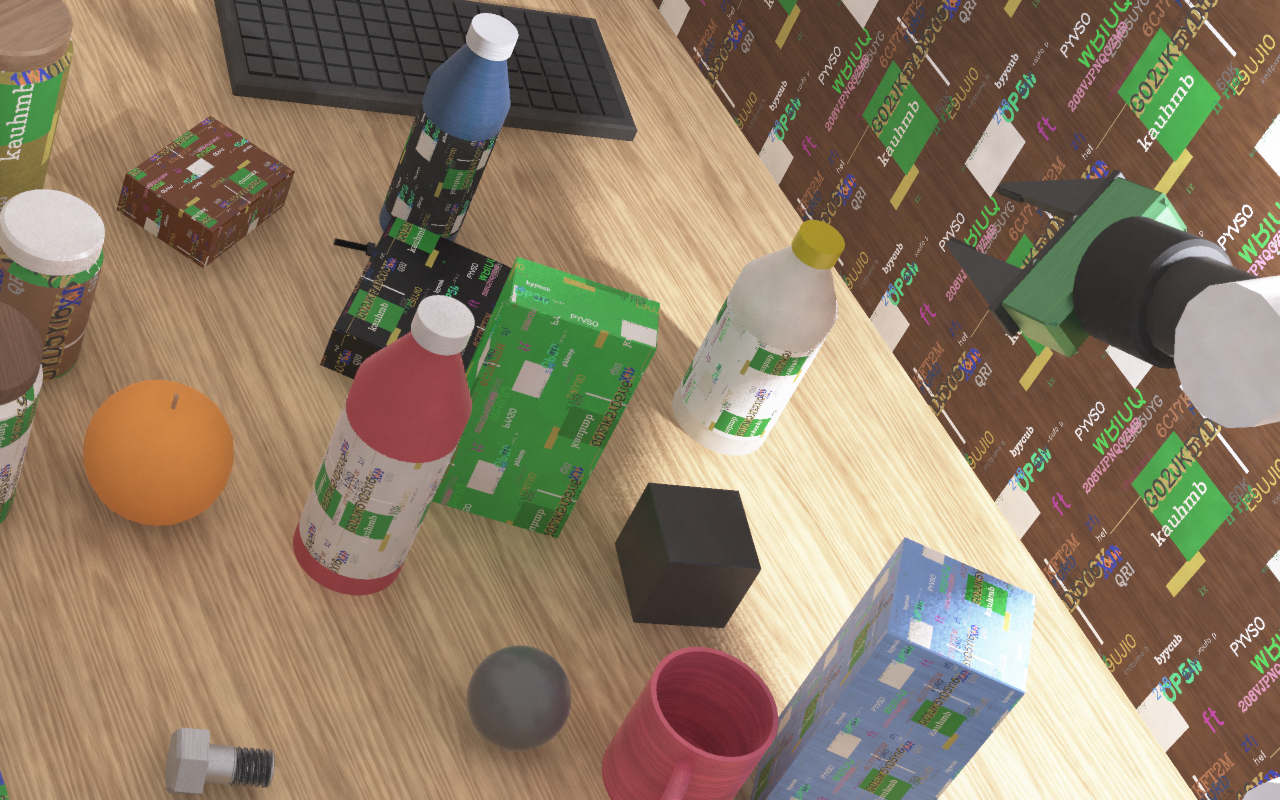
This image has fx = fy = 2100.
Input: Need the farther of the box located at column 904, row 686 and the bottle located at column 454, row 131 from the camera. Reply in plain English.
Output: the bottle
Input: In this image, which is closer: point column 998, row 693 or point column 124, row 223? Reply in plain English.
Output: Point column 998, row 693, it seems.
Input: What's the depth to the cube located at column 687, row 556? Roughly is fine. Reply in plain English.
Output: Approximately 1.2 m.
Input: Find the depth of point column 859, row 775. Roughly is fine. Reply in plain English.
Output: Roughly 1.1 m.
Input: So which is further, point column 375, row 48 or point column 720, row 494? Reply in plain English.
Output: The farther one is point column 375, row 48.
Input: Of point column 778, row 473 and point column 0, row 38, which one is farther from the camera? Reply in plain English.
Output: The more distant is point column 778, row 473.
